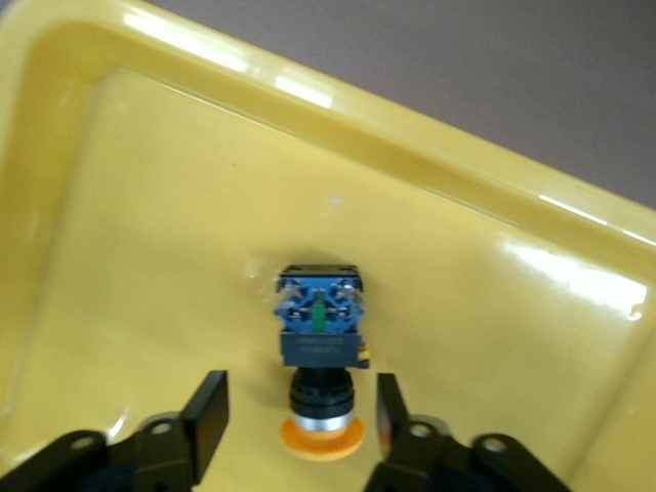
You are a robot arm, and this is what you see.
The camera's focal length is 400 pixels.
Operator: Looking at this photo, what's the depth of the yellow tray located at (x=153, y=185), in metres? Return JSON.
Robot: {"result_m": 0.186}
Operator: Please compute the straight-line distance between the yellow tray located at (x=153, y=185) and the orange-yellow-capped button located at (x=320, y=347). [metres] Return JSON.
Robot: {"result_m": 0.109}
Operator: Report the depth value at the orange-yellow-capped button located at (x=320, y=347). [metres] Return JSON.
Robot: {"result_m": 0.166}
Operator: how far is the point at (x=156, y=462) from the point at (x=556, y=196) in real life
[metres] Return JSON.
Robot: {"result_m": 0.168}
